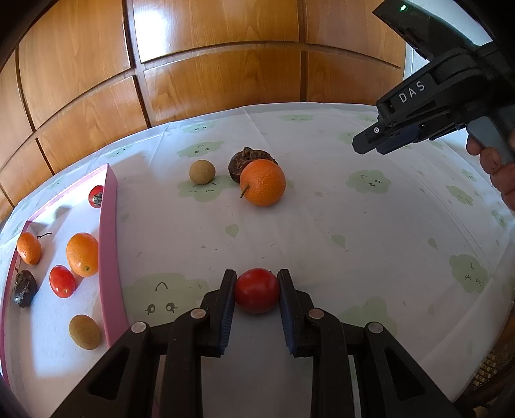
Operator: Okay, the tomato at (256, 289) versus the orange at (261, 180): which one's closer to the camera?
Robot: The tomato is in front.
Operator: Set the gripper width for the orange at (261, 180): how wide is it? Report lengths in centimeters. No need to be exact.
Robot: Maybe 4 centimeters.
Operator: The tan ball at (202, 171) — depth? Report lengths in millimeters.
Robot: 191 millimeters.
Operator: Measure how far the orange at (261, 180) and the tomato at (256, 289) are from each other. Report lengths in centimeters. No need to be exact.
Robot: About 9 centimeters, straight-line.
